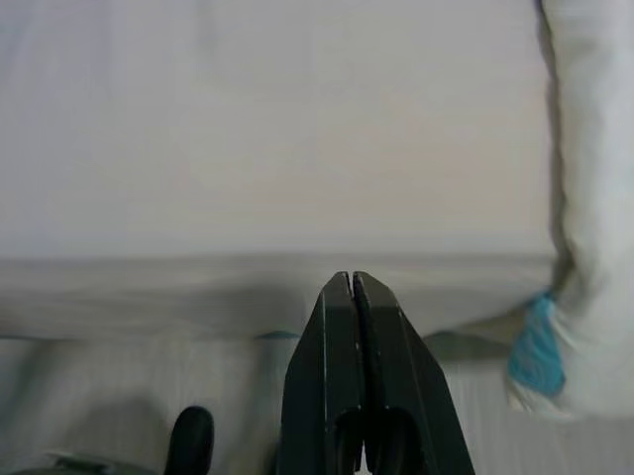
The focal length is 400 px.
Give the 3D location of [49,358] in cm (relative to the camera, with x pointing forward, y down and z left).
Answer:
(80.7, 25.9, 54.7)

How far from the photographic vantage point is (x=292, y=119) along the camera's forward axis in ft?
1.064

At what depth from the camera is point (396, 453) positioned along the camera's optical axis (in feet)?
0.223

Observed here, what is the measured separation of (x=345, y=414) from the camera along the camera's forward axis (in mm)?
66

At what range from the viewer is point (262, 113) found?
326 mm

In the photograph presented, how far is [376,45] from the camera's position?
34.8 centimetres

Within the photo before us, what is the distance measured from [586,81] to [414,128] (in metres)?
0.130

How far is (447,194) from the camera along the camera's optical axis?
29.8 cm

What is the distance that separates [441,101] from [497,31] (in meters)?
0.076

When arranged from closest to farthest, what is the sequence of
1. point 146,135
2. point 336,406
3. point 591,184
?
point 336,406 → point 591,184 → point 146,135

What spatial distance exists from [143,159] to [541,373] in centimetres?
35.7

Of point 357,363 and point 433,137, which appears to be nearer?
point 357,363

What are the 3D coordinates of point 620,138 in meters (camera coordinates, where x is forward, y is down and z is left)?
(0.283, -0.068, -0.218)

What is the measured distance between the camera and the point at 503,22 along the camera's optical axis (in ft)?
1.061

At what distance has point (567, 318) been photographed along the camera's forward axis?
28.5 centimetres

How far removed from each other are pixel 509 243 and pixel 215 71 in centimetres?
27.3

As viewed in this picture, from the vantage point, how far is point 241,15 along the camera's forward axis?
0.357 m

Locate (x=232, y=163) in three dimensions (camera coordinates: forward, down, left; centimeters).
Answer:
(31.4, -5.4, 6.7)

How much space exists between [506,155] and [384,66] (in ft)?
0.423

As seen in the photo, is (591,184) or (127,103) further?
(127,103)

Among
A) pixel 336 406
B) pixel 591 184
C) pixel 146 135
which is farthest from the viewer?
pixel 146 135

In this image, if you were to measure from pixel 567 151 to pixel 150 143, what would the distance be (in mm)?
316

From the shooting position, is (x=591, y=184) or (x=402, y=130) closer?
(x=591, y=184)
